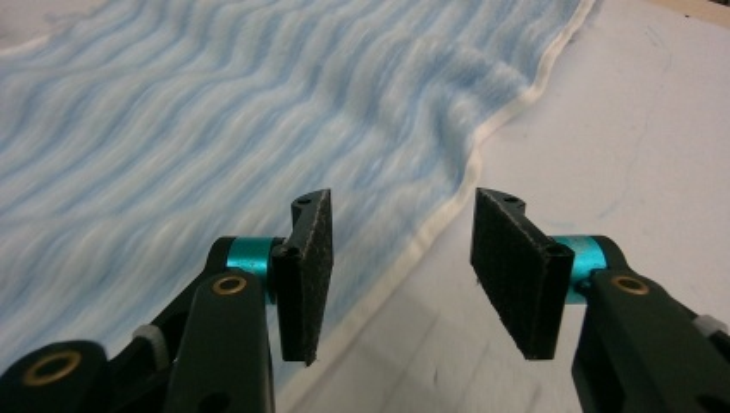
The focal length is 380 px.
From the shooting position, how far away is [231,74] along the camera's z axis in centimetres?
20.1

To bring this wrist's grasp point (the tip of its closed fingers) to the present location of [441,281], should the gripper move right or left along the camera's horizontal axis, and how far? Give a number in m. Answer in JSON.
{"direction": "right", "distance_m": 0.020}

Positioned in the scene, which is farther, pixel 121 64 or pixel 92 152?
pixel 121 64

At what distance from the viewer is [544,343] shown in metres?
0.072

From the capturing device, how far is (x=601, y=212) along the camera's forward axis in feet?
0.515

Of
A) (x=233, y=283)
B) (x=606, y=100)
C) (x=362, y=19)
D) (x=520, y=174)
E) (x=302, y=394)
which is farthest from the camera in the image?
(x=362, y=19)

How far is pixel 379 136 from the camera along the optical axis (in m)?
0.178

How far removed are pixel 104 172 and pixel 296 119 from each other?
0.089 m

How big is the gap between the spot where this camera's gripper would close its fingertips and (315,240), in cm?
3.4

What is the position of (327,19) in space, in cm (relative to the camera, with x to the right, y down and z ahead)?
(-2.2, -11.4, 22.8)

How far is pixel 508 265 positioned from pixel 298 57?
17.5cm

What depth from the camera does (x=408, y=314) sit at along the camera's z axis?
13.4 centimetres

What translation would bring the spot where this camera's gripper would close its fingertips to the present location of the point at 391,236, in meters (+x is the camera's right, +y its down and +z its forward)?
(0.002, 0.006, 0.038)

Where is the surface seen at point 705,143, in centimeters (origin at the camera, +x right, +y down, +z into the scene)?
(16.3, -3.0, 17.8)

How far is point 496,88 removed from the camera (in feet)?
0.646

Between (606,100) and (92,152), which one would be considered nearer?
(92,152)

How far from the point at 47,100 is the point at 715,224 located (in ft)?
1.036

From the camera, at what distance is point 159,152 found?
172 mm

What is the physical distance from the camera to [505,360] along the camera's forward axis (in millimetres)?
126

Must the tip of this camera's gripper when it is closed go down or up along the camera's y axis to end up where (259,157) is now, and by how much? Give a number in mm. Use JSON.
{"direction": "up", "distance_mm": 29}

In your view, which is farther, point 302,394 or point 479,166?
point 479,166

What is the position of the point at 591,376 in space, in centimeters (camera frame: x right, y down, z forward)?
(4.1, 3.1, 6.7)

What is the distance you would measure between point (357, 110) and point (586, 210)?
0.113 metres

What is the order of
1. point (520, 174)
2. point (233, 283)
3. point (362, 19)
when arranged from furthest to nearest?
1. point (362, 19)
2. point (520, 174)
3. point (233, 283)

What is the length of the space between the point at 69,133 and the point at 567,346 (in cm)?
23.2

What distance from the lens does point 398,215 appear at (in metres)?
0.156

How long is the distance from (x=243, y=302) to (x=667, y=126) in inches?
8.52
